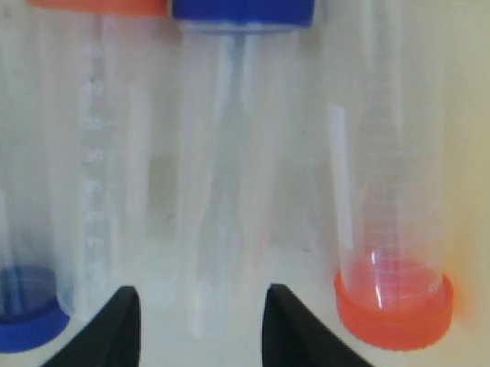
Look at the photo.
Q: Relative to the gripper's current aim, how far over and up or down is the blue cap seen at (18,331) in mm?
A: Left 62 mm, down 23 mm.
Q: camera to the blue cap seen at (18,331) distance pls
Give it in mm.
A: 153 mm.
